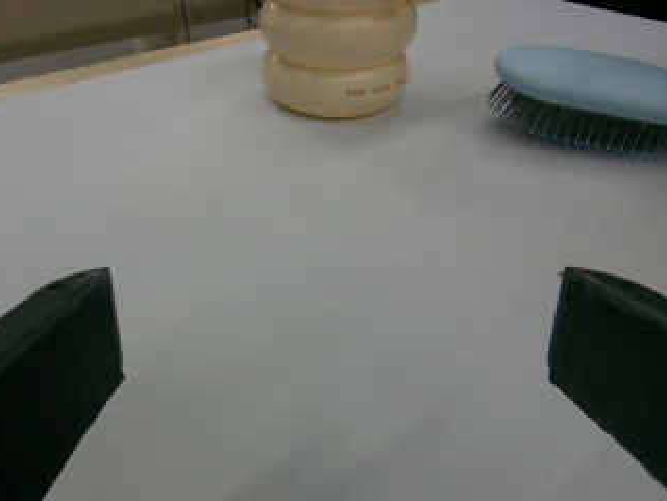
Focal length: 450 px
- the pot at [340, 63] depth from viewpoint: 10.9 inches
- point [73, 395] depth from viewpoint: 2.8 inches
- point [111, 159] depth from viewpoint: 10.2 inches
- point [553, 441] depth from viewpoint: 5.8 inches
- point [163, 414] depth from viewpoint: 5.7 inches
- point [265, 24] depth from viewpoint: 11.2 inches
